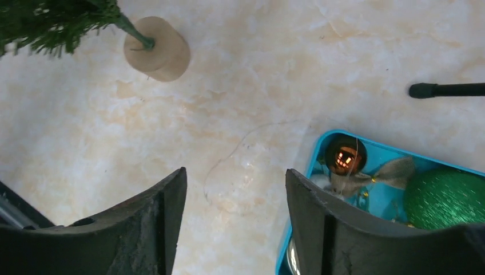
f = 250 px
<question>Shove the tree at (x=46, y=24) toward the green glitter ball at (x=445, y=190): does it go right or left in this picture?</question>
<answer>Right.</answer>
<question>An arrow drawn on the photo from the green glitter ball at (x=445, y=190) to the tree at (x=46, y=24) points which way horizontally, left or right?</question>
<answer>Left.</answer>
